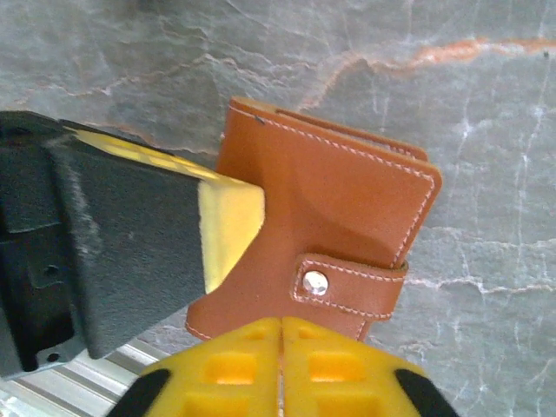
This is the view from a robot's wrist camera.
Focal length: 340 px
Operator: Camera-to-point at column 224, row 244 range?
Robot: around 10.2 cm
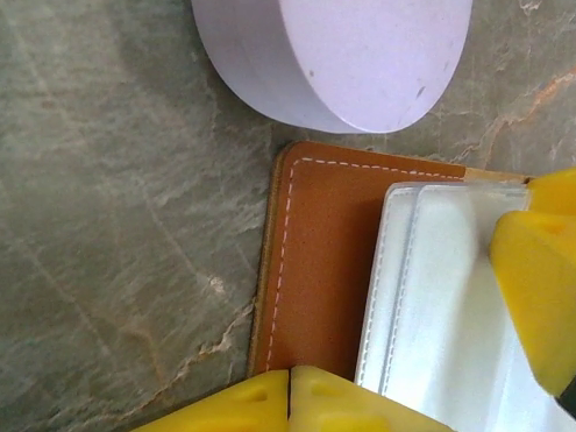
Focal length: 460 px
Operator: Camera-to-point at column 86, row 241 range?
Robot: around 6.4 cm
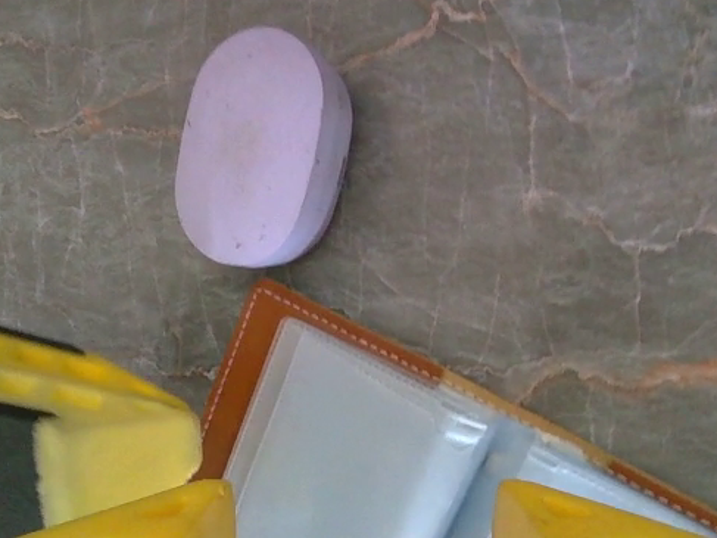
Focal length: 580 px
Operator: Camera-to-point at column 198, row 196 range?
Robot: around 14.8 cm
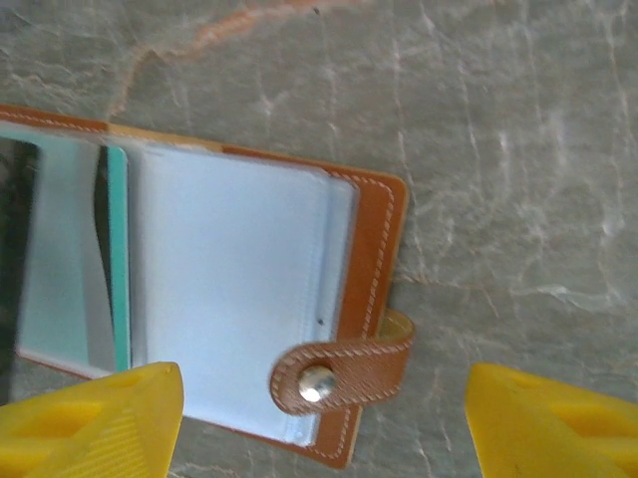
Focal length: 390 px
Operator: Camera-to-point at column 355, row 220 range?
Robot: around 11.3 cm
